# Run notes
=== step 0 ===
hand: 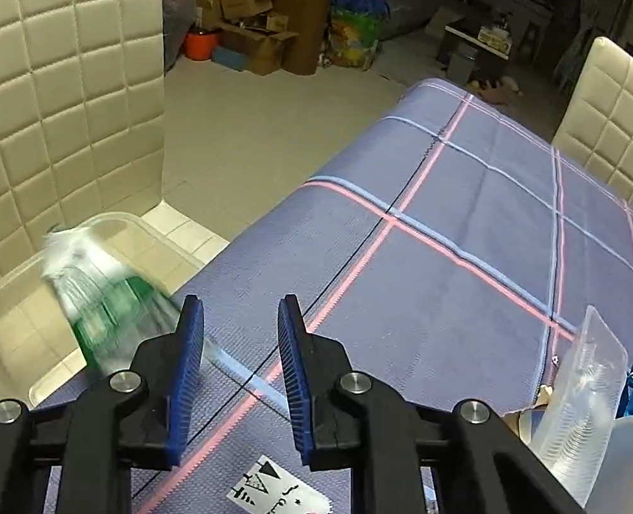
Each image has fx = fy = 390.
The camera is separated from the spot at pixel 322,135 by 181 cm.
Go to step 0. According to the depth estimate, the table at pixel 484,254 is 30 cm from the camera.
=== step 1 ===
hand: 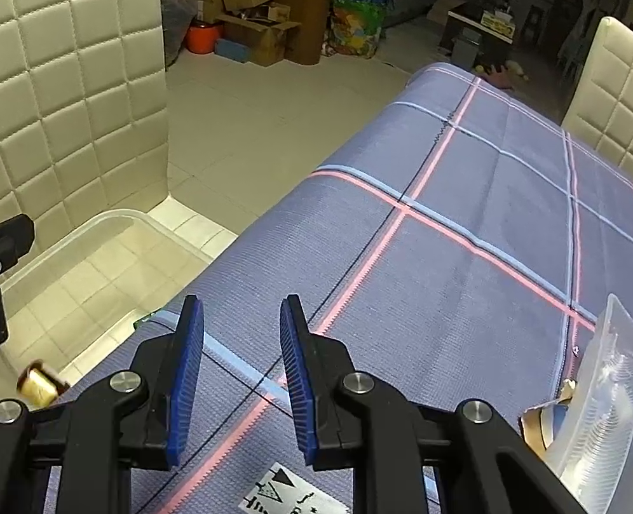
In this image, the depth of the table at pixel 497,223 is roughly 30 cm.
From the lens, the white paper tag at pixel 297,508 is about 14 cm away.
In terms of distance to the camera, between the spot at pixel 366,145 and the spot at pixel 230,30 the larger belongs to the spot at pixel 230,30.
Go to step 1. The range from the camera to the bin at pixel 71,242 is 37 cm.
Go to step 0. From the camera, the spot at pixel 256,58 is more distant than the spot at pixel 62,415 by 196 cm.
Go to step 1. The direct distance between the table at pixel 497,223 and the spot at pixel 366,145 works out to 13 cm.
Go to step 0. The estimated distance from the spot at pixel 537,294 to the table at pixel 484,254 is 6 cm.
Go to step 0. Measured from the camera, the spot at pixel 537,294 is 28 cm away.
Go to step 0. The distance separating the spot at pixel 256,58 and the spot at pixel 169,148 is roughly 92 cm.
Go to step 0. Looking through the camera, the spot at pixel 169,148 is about 149 cm away.
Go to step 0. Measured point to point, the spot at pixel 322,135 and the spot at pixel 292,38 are 76 cm apart.
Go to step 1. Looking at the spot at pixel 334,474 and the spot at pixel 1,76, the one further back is the spot at pixel 1,76.
